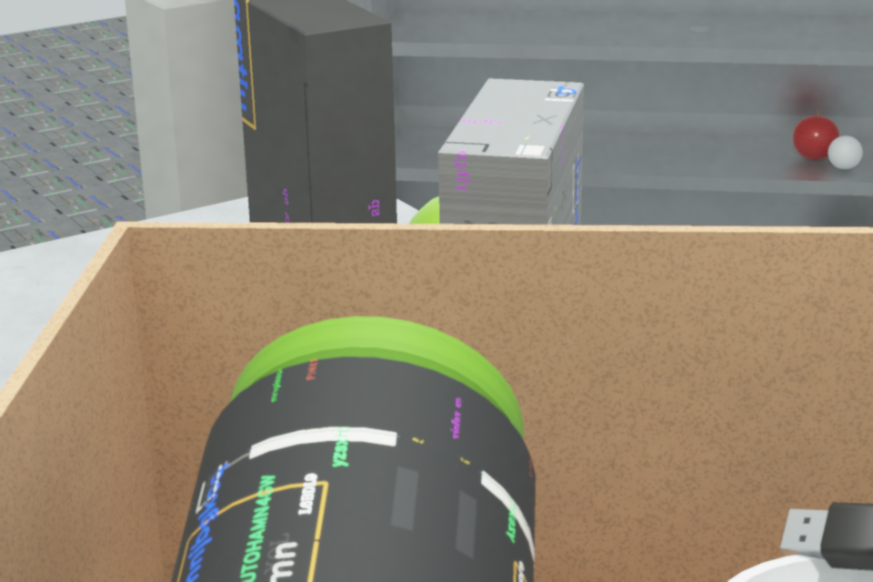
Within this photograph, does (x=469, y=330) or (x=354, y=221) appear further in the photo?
(x=354, y=221)

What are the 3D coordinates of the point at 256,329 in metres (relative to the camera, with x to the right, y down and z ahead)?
(-0.054, 0.012, 0.476)

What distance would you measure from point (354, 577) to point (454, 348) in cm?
8.1

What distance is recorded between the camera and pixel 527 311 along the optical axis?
1.536 feet

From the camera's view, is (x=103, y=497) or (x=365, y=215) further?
(x=365, y=215)

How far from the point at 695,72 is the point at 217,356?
1.80m

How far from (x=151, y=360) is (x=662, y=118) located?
1821 mm

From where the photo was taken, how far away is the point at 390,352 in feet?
1.20

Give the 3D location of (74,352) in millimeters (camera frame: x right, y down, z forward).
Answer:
(-94, 16, 414)

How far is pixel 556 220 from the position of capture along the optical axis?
0.55 m

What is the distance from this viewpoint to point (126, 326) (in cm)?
46.6

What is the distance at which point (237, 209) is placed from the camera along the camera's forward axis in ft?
3.14

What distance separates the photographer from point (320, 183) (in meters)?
0.67

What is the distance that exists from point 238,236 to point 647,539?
15.8 centimetres

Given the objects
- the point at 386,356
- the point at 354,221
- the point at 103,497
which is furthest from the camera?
the point at 354,221

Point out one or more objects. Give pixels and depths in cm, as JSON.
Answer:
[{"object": "jar", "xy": [364, 465], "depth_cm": 33.2}]

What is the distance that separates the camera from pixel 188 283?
0.47 metres

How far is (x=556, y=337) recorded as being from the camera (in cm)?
47.1
